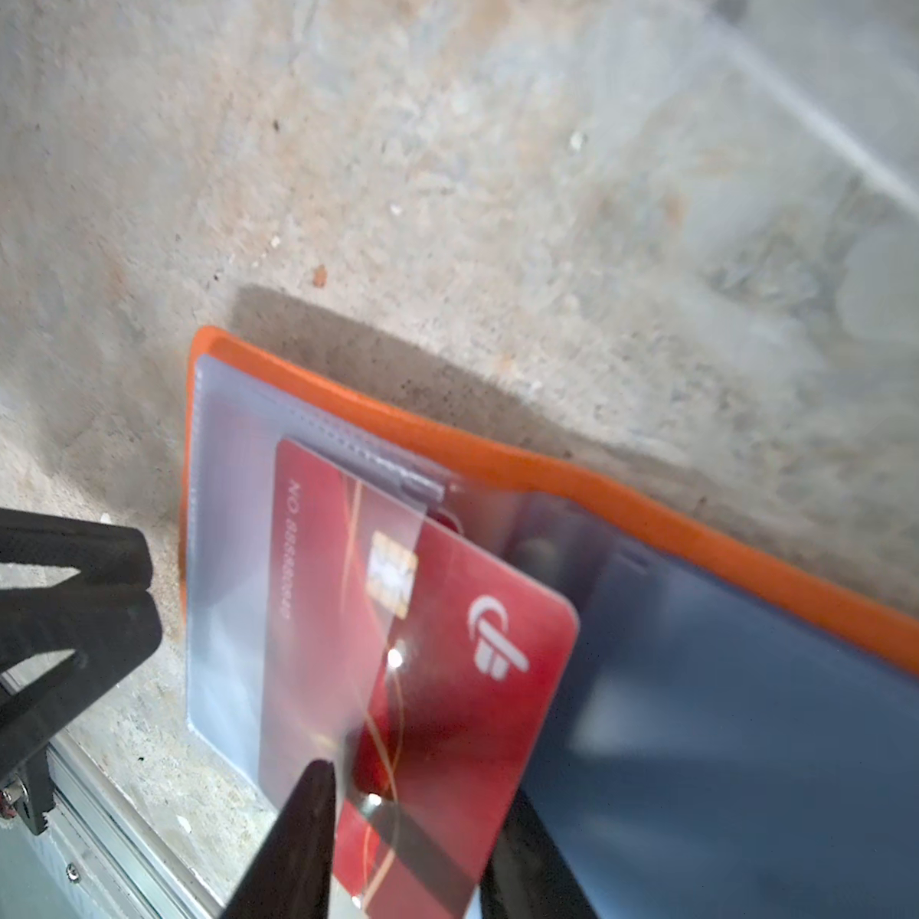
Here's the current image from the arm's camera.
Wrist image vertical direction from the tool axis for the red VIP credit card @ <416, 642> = up
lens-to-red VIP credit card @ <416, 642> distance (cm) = 8.2
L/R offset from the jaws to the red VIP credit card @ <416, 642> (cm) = 0.4 right
